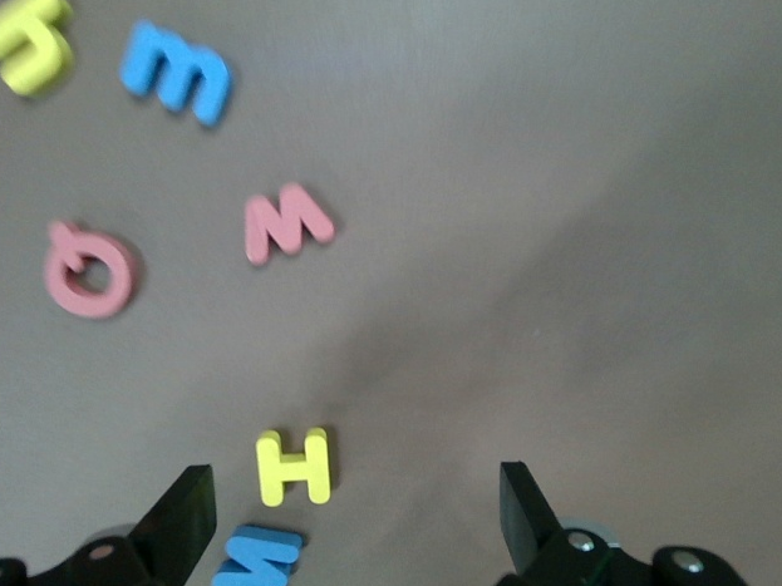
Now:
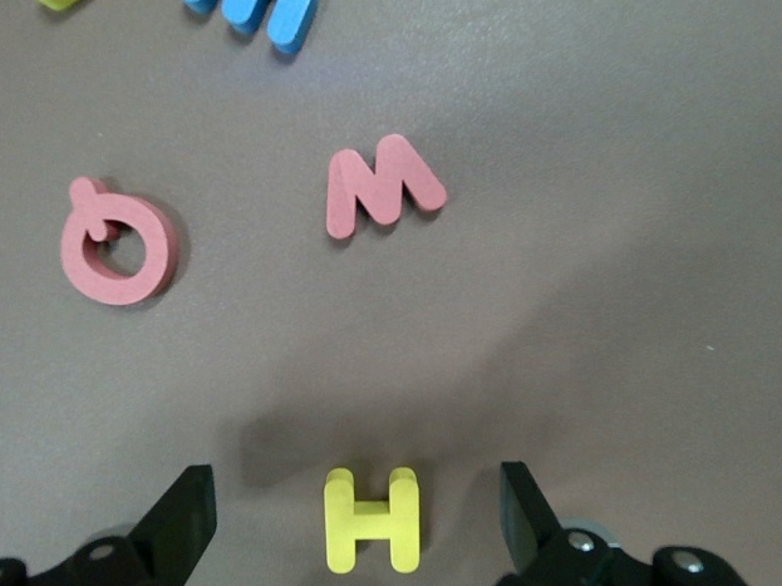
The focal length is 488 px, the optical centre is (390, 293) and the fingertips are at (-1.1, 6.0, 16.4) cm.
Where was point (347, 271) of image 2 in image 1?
[265, 285]
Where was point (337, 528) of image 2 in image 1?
[268, 474]
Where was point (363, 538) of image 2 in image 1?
[288, 480]
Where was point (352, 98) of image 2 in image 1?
[262, 157]
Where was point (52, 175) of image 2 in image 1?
[34, 218]
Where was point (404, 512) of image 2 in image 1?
[317, 460]
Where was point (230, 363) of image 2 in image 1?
[182, 356]
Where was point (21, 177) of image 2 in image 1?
[9, 220]
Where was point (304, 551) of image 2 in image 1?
[246, 492]
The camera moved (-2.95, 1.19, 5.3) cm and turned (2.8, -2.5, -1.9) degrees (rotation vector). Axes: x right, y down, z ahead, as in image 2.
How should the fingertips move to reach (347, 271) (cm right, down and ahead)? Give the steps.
In image 1: (265, 285)
Lens distortion: small
Without the rotation = (265, 285) rotated by (-2.8, 2.5, 1.9) degrees = (287, 305)
Parallax in x = 287 - 347 = -60 px
Pixels from centre = 287 - 390 = -103 px
Depth = (focal length × move right - pixels from centre × move ahead) / parallax = (488 × (-2.95) - (-103) × 5.3) / (-60) = (-1439.6 - (-545.9)) / (-60) = -893.7 / (-60) = 14.9 cm
Right of the camera = (x - centre x) × depth / focal length = (347 - 390) × 14.9 / 488 = -1.3 cm
Down from the camera = (y - centre y) × depth / focal length = (271 - 293) × 14.9 / 488 = -0.7 cm
Offset = (right, down, depth) - fingertips = (-1.3, -0.7, 14.9) - (-1.1, 6.0, 16.4) = (-0.2, -6.7, -1.5) cm
Would closing now pinch that exact spot? no
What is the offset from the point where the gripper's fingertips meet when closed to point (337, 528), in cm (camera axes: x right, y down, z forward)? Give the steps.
In image 1: (268, 474)
Lens distortion: small
Without the rotation = (268, 474) rotated by (-2.8, 2.5, 1.9) degrees = (282, 496)
Parallax in x = 282 - 337 = -55 px
Pixels from centre = 282 - 390 = -108 px
Depth = (focal length × move right - pixels from centre × move ahead) / parallax = (488 × (-2.95) - (-108) × 5.3) / (-55) = (-1439.6 - (-572.4)) / (-55) = -867.2 / (-55) = 15.8 cm
Right of the camera = (x - centre x) × depth / focal length = (337 - 390) × 15.8 / 488 = -1.7 cm
Down from the camera = (y - centre y) × depth / focal length = (528 - 293) × 15.8 / 488 = 7.6 cm
Offset = (right, down, depth) - fingertips = (-1.7, 7.6, 15.8) - (-1.1, 6.0, 16.4) = (-0.6, 1.6, -0.6) cm
Would closing now pinch that exact spot? maybe
